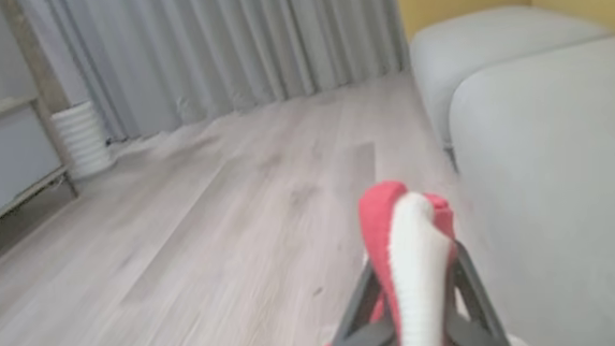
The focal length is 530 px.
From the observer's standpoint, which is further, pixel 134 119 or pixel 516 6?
pixel 134 119

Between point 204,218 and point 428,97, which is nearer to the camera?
point 428,97

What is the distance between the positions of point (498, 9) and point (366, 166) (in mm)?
934

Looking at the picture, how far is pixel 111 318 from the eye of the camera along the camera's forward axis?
146.5cm

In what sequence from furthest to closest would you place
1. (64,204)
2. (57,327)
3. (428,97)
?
(64,204) → (428,97) → (57,327)

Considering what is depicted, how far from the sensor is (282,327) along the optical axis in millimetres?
1163

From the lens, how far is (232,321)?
1251mm

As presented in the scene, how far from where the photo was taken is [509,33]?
1.595m

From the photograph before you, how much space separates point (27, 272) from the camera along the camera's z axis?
199.6cm

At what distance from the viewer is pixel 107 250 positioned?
1.951 m

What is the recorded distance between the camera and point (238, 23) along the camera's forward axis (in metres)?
3.473

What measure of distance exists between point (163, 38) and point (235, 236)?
2204 millimetres

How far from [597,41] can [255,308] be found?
41.78 inches

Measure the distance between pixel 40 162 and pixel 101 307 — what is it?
1256 mm

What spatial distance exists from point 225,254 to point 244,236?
0.101m

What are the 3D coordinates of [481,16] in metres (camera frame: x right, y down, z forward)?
(0.711, -0.647, 2.113)

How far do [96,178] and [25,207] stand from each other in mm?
344

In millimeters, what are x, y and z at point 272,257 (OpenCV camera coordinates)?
(-94, 236, 1496)

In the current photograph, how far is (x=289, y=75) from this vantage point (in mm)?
3541

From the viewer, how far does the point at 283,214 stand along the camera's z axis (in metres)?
1.758

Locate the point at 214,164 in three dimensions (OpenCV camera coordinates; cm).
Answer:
(-41.6, -3.2, 256.8)

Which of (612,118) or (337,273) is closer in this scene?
(612,118)

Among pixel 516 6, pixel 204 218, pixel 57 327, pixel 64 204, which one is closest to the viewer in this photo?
pixel 57 327
